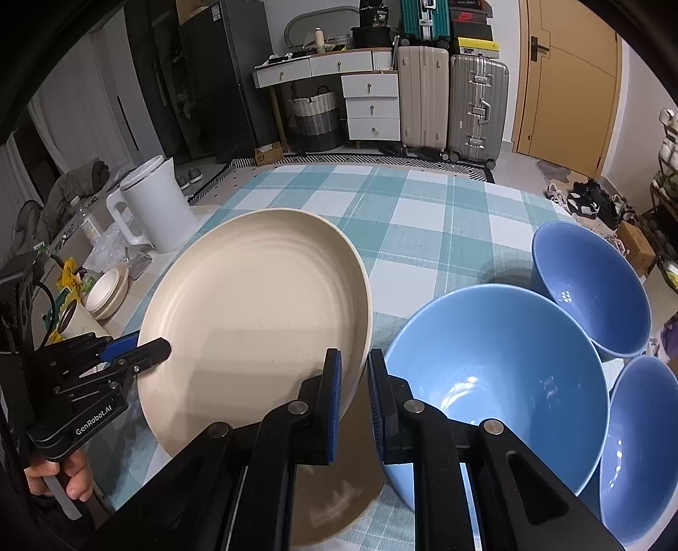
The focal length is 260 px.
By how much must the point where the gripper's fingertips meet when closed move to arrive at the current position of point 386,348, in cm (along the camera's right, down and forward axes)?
(3.5, 2.1, 12.9)

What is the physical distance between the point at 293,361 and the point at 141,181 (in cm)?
61.5

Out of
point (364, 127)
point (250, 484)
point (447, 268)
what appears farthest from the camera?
point (364, 127)

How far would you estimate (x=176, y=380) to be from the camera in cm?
13.1

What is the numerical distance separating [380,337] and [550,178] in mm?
2181

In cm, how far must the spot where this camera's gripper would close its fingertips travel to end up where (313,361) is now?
2.1

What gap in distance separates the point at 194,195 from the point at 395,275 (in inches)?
79.13

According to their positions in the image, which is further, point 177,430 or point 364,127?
point 364,127

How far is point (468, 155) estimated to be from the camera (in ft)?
4.93

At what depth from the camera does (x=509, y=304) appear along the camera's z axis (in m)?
0.18

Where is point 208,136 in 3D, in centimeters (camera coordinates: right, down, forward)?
(-139.2, -151.8, 191.9)

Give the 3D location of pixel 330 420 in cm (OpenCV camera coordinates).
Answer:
(-0.6, 3.8, 6.9)

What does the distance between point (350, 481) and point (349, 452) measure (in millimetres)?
26

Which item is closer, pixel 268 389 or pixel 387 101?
pixel 268 389

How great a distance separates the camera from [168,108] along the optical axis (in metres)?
1.70

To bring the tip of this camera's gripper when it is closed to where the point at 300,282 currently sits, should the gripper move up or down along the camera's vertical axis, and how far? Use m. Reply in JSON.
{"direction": "up", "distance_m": 0.042}

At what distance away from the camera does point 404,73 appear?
119.9 centimetres

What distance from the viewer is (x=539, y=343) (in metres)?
0.17

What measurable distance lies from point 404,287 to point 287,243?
7.05 inches

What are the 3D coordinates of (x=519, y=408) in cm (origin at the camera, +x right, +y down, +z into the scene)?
(15.5, 10.8, 18.3)

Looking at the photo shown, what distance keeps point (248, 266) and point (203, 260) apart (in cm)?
3.5

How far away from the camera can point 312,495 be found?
0.16 meters

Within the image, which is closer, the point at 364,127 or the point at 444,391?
the point at 444,391

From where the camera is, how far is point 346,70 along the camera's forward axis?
50.09 inches

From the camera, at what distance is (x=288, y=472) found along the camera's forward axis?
0.05 metres

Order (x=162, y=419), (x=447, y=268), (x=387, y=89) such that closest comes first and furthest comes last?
(x=162, y=419) → (x=447, y=268) → (x=387, y=89)

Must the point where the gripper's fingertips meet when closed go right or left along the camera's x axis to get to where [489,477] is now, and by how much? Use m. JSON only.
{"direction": "right", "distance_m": 0.034}
